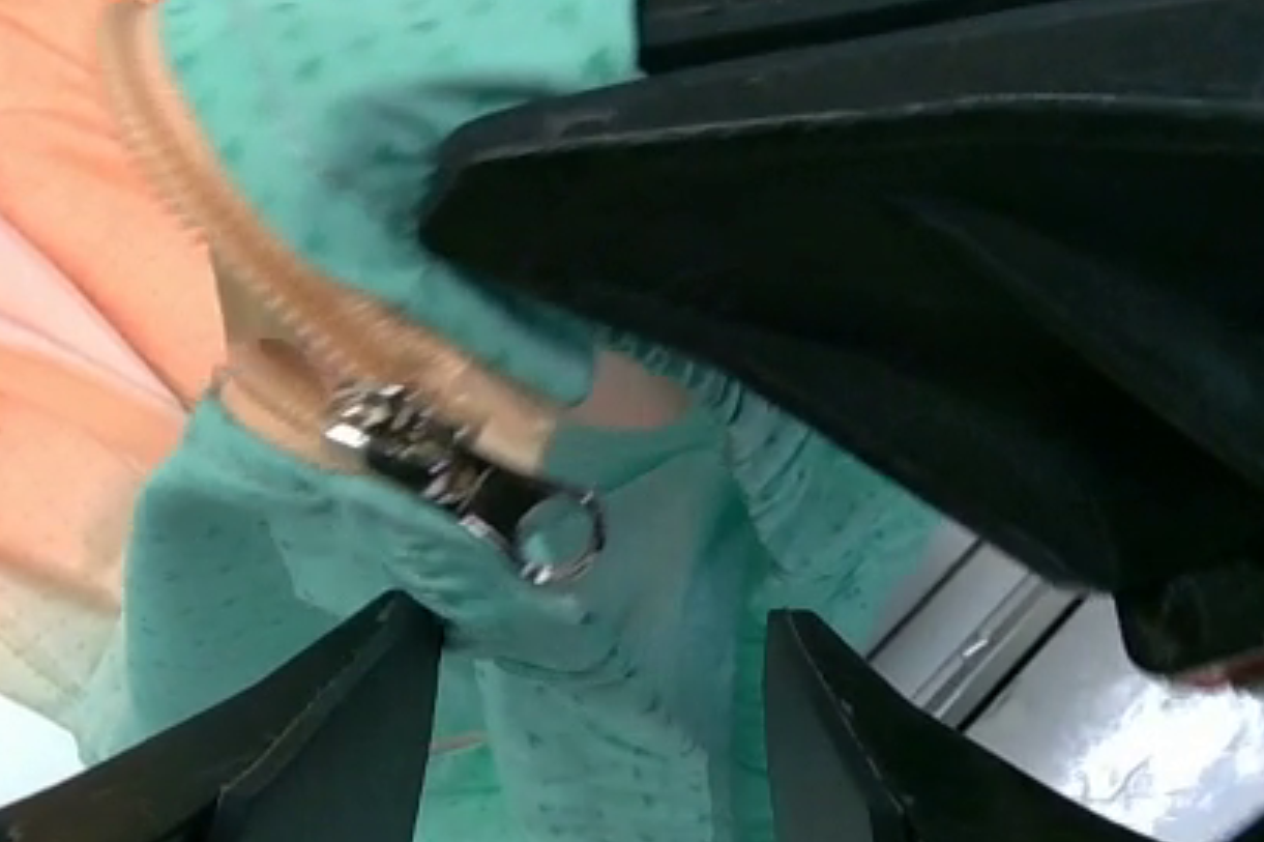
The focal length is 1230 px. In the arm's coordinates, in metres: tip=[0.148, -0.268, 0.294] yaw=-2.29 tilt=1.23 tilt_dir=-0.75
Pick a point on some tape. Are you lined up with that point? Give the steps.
Tape: at (190, 197)
Spot straight below the gripper: (593, 623)
Gap right in the image ≈ -0.035 m
Gap up in the image ≈ 0.020 m
Image right, in the arm's axes = (cos(yaw), sin(yaw)) = (cos(-2.29), sin(-2.29)) = (-0.659, -0.752)
Image up, in the arm's axes = (-sin(yaw), cos(yaw)) = (0.752, -0.659)
Move = gap right × image right + gap up × image up = -0.035 × (-0.659, -0.752) + 0.020 × (0.752, -0.659) = (0.038, 0.013) m
Goal = tip + move = (0.148, -0.268) + (0.038, 0.013) = (0.186, -0.255) m
Length of the move = √(0.038² + 0.013²) = 0.040 m
Lined up (within 0.02 m)? 0.040 ≥ 0.02, so no
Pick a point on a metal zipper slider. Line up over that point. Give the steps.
Metal zipper slider: at (464, 470)
Spot straight below the gripper: (593, 623)
Gap right in the image ≈ -0.013 m
Gap up in the image ≈ 0.004 m
Image right, in the arm's axes = (cos(yaw), sin(yaw)) = (cos(-2.29), sin(-2.29)) = (-0.659, -0.752)
Image up, in the arm's axes = (-sin(yaw), cos(yaw)) = (0.752, -0.659)
Move = gap right × image right + gap up × image up = -0.013 × (-0.659, -0.752) + 0.004 × (0.752, -0.659) = (0.012, 0.007) m
Goal = tip + move = (0.148, -0.268) + (0.012, 0.007) = (0.160, -0.261) m
Length of the move = √(0.012² + 0.007²) = 0.014 m
Lined up to begin with (within 0.02 m)? 0.014 < 0.02, so yes
